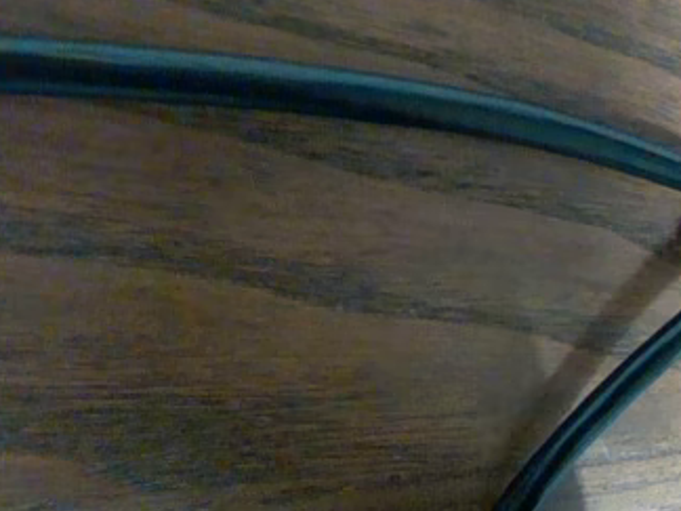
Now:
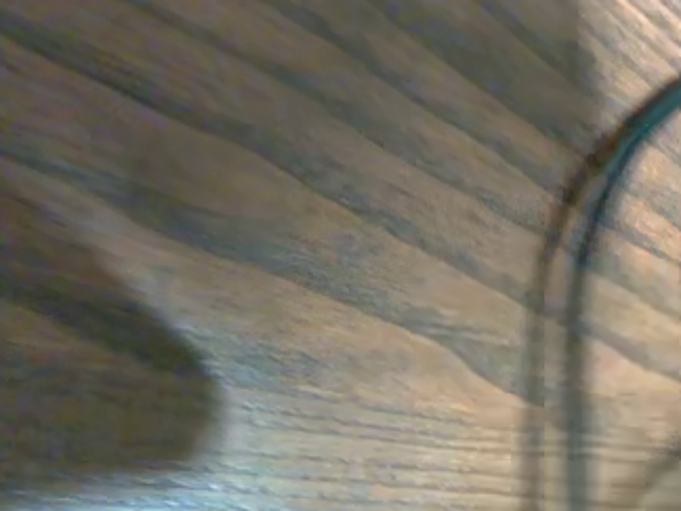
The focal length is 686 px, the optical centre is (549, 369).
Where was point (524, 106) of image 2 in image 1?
out of view
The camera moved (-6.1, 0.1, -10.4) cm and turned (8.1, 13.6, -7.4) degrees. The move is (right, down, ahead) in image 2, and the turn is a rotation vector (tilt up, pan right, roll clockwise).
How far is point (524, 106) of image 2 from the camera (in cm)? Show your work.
In image 1: out of view, so can't triangulate
Depth ≈ 13.8 cm
